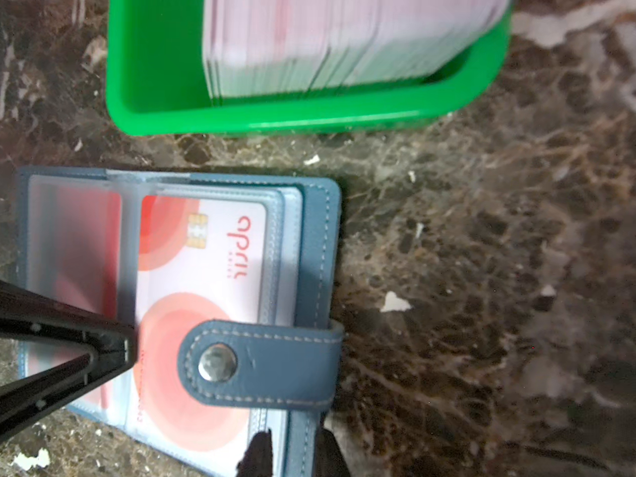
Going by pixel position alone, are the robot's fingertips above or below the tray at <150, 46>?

In the picture, the robot's fingertips are below the tray at <150, 46>.

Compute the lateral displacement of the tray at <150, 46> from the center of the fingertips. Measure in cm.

The lateral move that lines the hand up with the tray at <150, 46> is 4.1 centimetres left.

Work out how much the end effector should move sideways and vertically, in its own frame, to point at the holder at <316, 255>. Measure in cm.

The alignment correction needed for the holder at <316, 255> in the end effector's frame is 0.8 centimetres right and 4.1 centimetres up.

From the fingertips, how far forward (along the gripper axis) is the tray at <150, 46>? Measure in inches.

Moving straight along its axis, the tool tip reaches the level of the tray at <150, 46> after 1.9 inches.

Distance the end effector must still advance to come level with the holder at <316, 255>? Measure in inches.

Ignoring sideways offset, the holder at <316, 255> is ahead of the fingertips along the tool axis by 1.2 inches.

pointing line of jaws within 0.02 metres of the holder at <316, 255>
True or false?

False.

